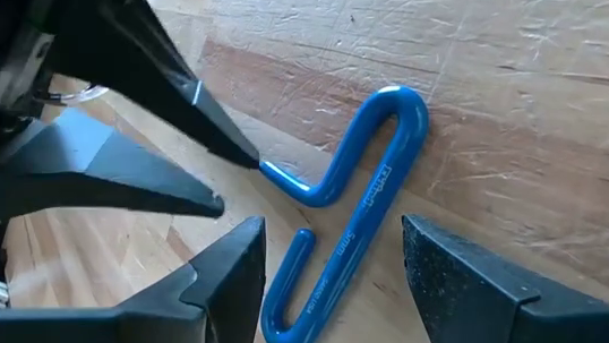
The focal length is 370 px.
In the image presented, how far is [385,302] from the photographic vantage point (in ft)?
0.377

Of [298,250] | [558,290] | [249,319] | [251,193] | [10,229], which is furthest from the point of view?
[10,229]

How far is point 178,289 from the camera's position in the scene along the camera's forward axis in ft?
0.210

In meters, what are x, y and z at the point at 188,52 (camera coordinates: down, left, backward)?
(-0.070, 0.068, -0.213)

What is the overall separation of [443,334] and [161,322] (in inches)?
2.52

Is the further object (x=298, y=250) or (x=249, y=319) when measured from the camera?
(x=298, y=250)

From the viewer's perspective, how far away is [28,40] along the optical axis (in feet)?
0.326

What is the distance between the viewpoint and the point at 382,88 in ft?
0.410

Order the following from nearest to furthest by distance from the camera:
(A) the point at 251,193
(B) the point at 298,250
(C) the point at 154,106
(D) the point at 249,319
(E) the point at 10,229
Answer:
(D) the point at 249,319, (C) the point at 154,106, (B) the point at 298,250, (A) the point at 251,193, (E) the point at 10,229

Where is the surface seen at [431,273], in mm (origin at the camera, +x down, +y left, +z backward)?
(24, -30, -86)

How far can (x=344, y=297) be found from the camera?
0.124 m

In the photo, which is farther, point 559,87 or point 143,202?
point 143,202

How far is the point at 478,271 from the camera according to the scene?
70 millimetres

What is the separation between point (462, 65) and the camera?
11.1 cm

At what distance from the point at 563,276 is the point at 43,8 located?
0.485 ft

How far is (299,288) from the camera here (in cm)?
13.7

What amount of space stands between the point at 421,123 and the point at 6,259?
49.1 cm

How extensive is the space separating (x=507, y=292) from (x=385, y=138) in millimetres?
69

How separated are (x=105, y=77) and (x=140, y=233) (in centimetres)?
13.2

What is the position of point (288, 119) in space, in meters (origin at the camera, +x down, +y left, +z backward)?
(-0.022, 0.007, -0.154)

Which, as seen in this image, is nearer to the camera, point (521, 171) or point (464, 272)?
point (464, 272)

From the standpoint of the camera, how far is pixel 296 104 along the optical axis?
0.499 ft

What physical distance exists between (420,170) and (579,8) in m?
0.058
